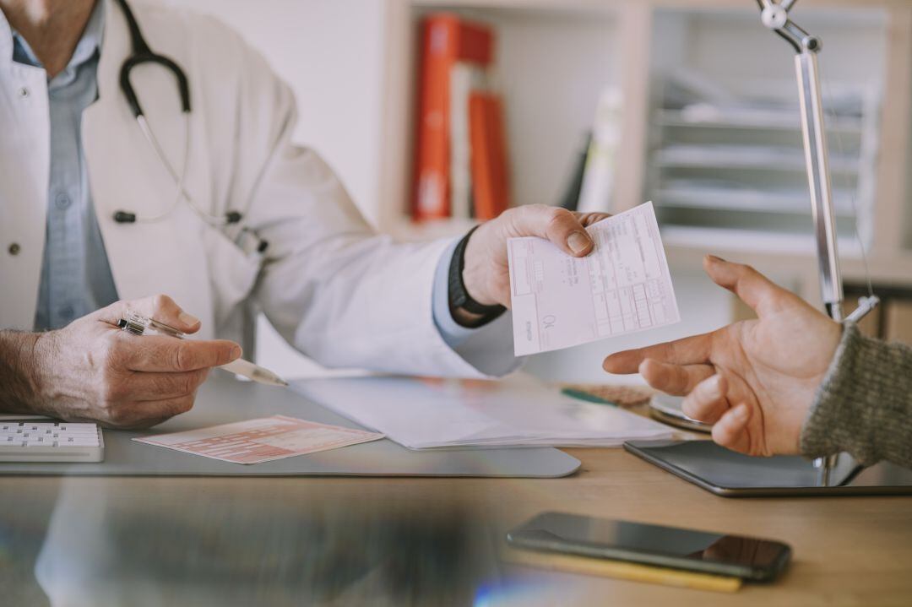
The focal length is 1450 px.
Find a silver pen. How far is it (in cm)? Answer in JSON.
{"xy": [170, 331], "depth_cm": 102.1}
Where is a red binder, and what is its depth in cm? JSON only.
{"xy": [436, 105], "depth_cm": 203.5}
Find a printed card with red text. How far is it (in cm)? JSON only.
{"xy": [261, 439], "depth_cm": 100.6}
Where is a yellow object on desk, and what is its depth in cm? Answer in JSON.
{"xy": [622, 571], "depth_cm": 79.2}
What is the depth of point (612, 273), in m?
0.978
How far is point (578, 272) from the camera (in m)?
0.995
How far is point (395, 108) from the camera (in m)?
2.024
